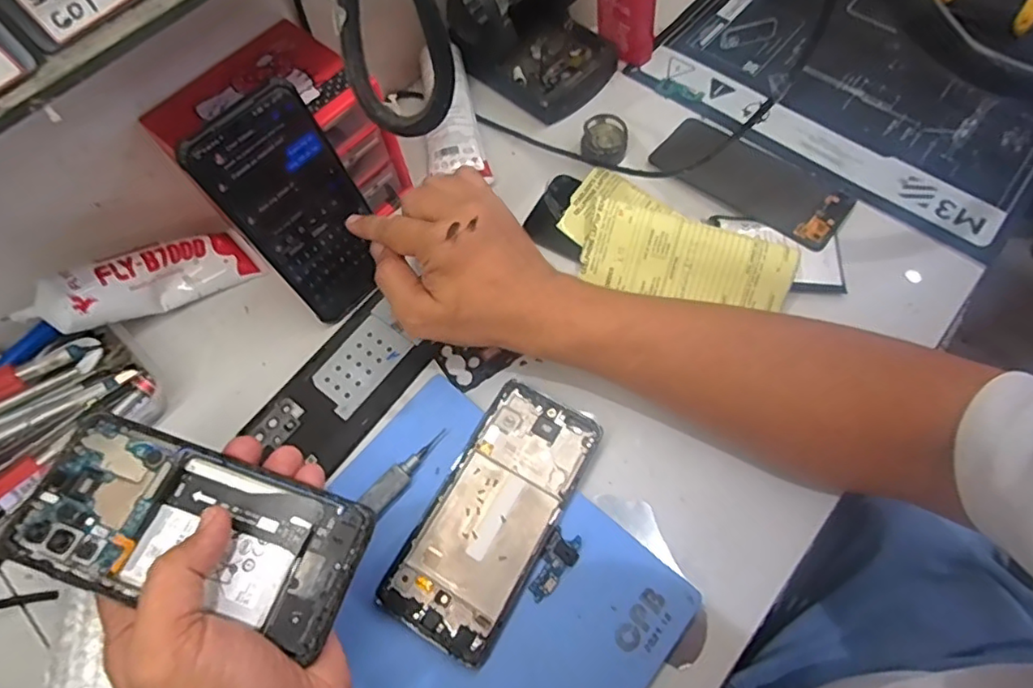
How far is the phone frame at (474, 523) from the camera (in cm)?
36.8
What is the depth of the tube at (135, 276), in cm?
42.0
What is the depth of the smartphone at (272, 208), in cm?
38.7
